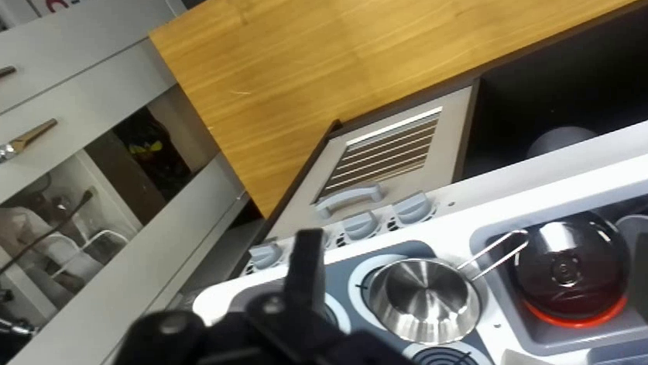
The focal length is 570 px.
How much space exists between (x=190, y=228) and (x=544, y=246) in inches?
38.36

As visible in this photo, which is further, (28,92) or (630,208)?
(28,92)

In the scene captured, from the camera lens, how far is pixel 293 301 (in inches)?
4.69

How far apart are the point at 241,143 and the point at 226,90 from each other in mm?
124

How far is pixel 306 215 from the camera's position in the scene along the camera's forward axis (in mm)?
839

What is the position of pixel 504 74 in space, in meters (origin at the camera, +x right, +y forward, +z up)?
(0.305, 0.937, 0.183)

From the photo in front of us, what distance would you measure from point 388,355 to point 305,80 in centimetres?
106.5

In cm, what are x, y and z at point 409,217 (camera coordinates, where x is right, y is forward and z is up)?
(9.6, 63.4, -3.9)

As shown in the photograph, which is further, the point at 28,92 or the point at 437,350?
the point at 28,92

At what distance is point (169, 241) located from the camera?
4.251 ft

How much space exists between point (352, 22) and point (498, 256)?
0.607 m

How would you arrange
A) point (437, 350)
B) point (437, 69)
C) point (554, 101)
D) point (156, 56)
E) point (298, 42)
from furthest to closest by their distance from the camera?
point (156, 56)
point (298, 42)
point (437, 69)
point (554, 101)
point (437, 350)

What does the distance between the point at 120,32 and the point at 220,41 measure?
30.6 cm

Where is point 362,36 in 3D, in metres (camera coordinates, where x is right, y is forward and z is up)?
(0.072, 1.044, 0.268)

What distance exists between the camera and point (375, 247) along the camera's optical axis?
2.044ft

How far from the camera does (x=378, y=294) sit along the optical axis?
2.104ft

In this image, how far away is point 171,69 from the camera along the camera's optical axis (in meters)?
1.223

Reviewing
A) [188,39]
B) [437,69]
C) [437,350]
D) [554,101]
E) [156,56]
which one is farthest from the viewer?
[156,56]

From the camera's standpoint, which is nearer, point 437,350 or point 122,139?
point 437,350

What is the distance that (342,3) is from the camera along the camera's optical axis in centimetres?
102.5

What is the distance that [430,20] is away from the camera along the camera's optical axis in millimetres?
986

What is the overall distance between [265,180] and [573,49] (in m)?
0.707

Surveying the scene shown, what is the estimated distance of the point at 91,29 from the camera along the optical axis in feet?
4.088
